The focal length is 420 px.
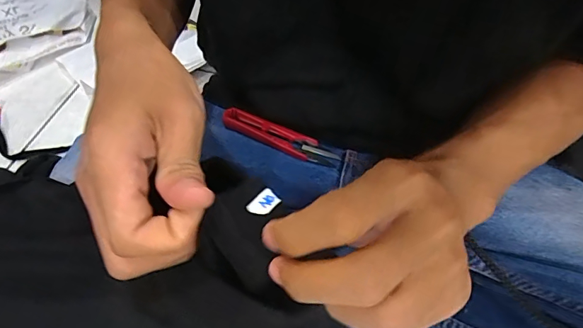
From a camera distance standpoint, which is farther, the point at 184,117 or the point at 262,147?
the point at 262,147

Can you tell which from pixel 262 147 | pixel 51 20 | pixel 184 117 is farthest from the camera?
pixel 51 20

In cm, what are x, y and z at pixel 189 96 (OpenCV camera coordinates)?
(-5.5, -3.6, 22.4)

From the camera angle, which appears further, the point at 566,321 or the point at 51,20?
the point at 51,20

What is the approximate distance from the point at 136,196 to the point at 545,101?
27.9 centimetres

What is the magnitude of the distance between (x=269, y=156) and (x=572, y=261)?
221mm

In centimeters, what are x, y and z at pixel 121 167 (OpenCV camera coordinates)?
(-7.8, 0.2, 19.2)

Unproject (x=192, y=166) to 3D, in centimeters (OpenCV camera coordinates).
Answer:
(-4.9, 0.1, 20.7)

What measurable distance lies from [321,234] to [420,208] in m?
0.045

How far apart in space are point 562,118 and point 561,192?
5.6cm

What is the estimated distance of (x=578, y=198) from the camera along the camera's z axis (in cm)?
31.0

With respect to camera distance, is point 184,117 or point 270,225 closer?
point 270,225

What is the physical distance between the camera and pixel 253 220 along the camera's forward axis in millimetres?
204

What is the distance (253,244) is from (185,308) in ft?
0.194

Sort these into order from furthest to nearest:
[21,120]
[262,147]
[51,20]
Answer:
[51,20] → [21,120] → [262,147]

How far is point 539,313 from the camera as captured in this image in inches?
10.12

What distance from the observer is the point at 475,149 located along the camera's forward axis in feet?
0.869

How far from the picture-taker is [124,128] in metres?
0.199

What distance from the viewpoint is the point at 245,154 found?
32.8cm

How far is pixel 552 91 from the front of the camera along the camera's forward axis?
299mm

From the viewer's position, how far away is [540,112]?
295 mm

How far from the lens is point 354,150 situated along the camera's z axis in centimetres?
34.9

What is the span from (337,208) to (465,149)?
0.138m
